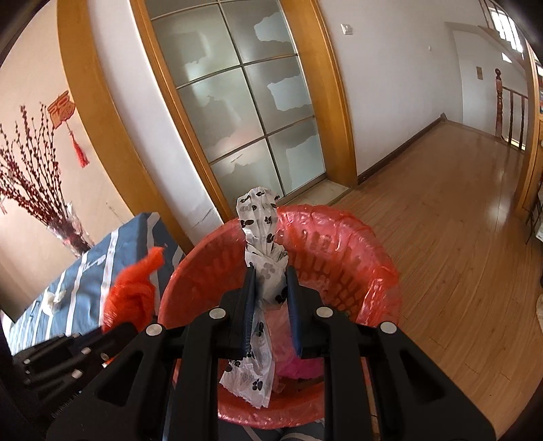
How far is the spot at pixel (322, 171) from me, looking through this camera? ~171.1 cm
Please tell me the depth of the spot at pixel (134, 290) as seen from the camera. ~12.7 cm
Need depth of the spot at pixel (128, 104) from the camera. ~60.5 cm
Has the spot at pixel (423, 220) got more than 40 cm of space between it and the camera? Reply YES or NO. YES
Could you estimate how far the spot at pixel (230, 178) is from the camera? ~132.0 cm
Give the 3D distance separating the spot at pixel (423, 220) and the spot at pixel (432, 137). ~169.7 cm
